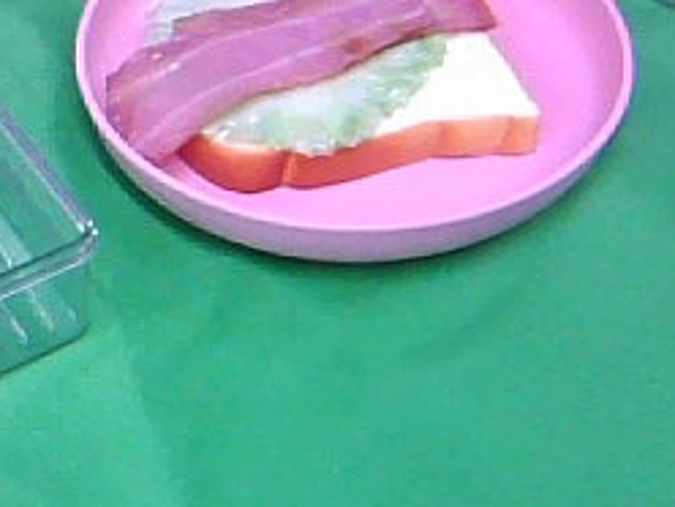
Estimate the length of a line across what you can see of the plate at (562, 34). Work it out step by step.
Physical size ≈ 20.7 cm
Edges: (77, 70), (632, 70)
Apparent size = 632 - 77 = 555 px
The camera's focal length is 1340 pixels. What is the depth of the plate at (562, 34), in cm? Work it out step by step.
Distance = focal length · physical size / apparent size = 1340 · 20.7 / 555 = 50.0 cm
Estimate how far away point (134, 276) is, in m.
0.48
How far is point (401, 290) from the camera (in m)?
0.47
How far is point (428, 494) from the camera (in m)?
0.42
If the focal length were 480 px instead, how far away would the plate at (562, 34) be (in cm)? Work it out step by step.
Distance = focal length · physical size / apparent size = 480 · 20.7 / 555 = 17.9 cm
